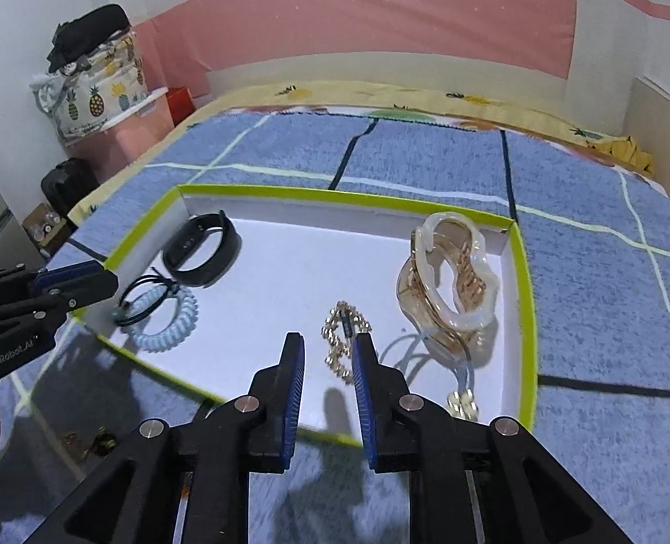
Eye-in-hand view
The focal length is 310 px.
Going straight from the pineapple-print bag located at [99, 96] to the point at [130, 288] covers 125.1 cm.
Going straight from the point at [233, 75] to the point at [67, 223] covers 111.9 cm.
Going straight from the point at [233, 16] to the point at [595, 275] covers 165.8 cm.
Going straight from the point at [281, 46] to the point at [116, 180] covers 93.1 cm.
